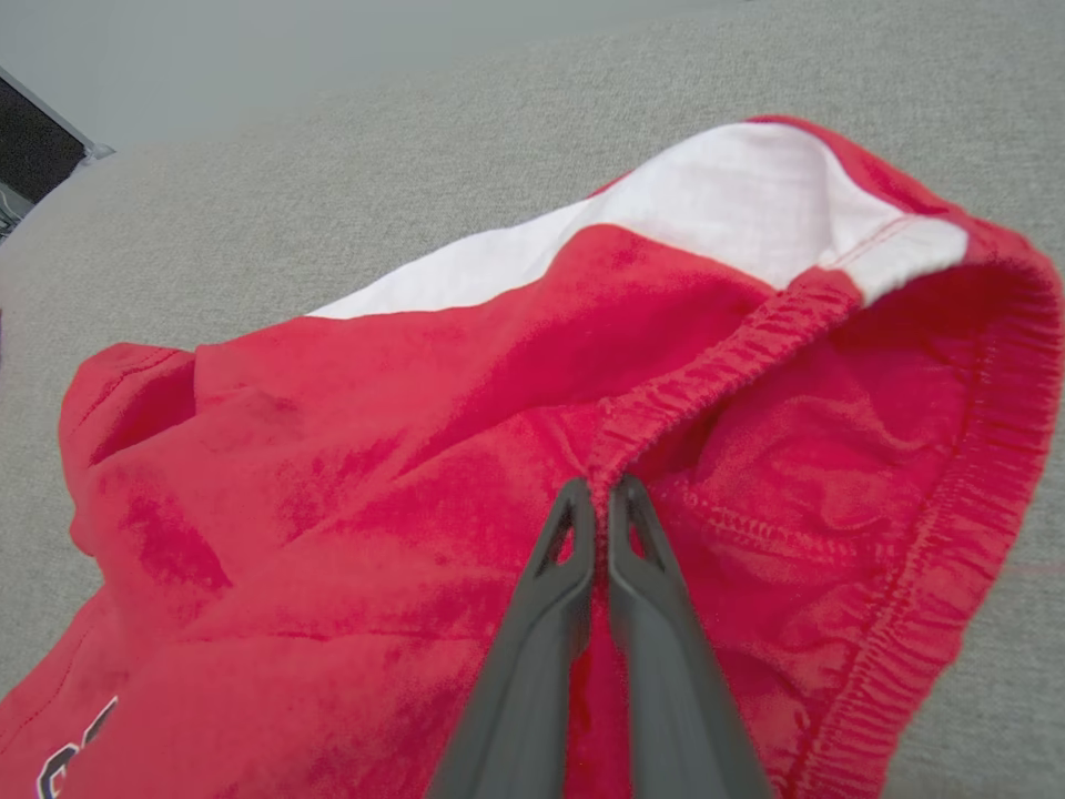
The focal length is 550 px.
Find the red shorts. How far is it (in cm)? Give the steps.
Position in the image: (383, 444)
Endpoints: (63, 460), (1044, 457)
Size in pixels = √((1044 − 63)² + (460 − 457)²) = 981 px
True size ≈ 25.2 cm
Distance from the camera = focal length × true size ÷ size in pixels = 550 × 25.2 ÷ 981 = 14.1 cm
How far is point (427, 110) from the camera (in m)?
0.275
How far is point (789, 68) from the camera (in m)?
0.204
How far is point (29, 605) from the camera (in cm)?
20.5
